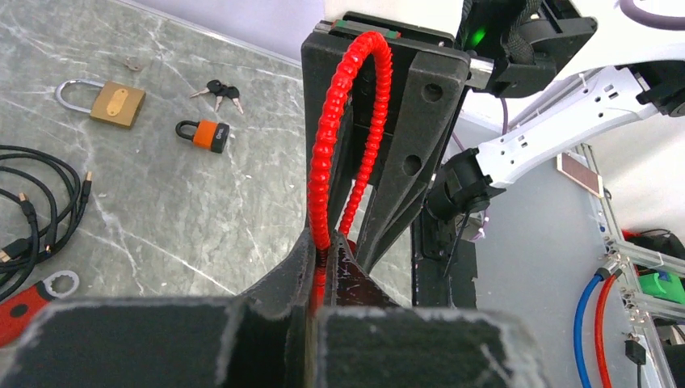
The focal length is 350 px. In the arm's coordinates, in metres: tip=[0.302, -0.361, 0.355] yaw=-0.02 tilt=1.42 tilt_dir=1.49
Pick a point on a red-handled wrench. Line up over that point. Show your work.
Red-handled wrench: pixel (22, 306)
Spot straight below the gripper: (240, 340)
Error right in the image ≈ -0.222 m
Error up in the image ≈ 0.018 m
Image right, in the arm's axes = (cos(yaw), sin(yaw)) = (cos(-0.02), sin(-0.02)) = (1.000, -0.020)
Image up, in the arm's axes = (-sin(yaw), cos(yaw)) = (0.020, 1.000)
Move = error right · image right + error up · image up = -0.222 · (1.000, -0.020) + 0.018 · (0.020, 1.000) = (-0.222, 0.022) m
Target = tip + move = (0.302, -0.361) + (-0.222, 0.022) = (0.080, -0.339) m
Length of the move = √((-0.222)² + 0.022²) = 0.223 m
Lined up before the move (within 0.02 m)? 0.223 ≥ 0.02, so no
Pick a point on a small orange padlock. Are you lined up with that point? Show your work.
Small orange padlock: pixel (210, 137)
Spot straight below the gripper: (240, 340)
Error right in the image ≈ -0.085 m
Error up in the image ≈ 0.269 m
Image right, in the arm's axes = (cos(yaw), sin(yaw)) = (cos(-0.02), sin(-0.02)) = (1.000, -0.020)
Image up, in the arm's axes = (-sin(yaw), cos(yaw)) = (0.020, 1.000)
Move = error right · image right + error up · image up = -0.085 · (1.000, -0.020) + 0.269 · (0.020, 1.000) = (-0.080, 0.271) m
Target = tip + move = (0.302, -0.361) + (-0.080, 0.271) = (0.222, -0.090) m
Length of the move = √((-0.080)² + 0.271²) = 0.283 m
Lined up (within 0.02 m)? 0.283 ≥ 0.02, so no
